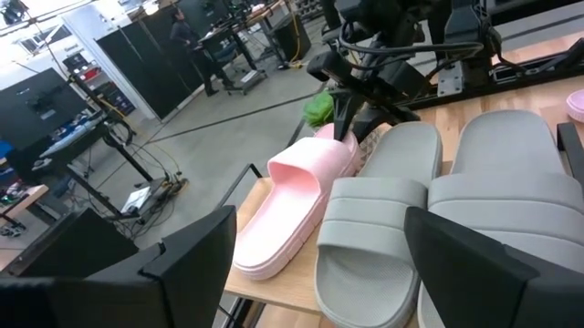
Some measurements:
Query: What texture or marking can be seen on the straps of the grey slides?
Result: Horizontal ridges or grooves
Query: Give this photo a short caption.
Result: Slide sandals at a robot workstation
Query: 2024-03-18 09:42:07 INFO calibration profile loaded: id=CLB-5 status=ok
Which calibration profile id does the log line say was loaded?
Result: The log line says calibration profile CLB-5 was loaded.
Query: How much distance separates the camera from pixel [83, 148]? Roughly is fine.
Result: 267 cm
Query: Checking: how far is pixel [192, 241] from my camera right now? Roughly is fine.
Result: 7 cm
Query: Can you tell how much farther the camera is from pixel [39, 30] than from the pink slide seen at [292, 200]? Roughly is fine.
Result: 345 cm
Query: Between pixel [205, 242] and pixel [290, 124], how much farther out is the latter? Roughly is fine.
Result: 284 cm
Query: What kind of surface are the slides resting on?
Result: They are resting on a light wood-toned tabletop.
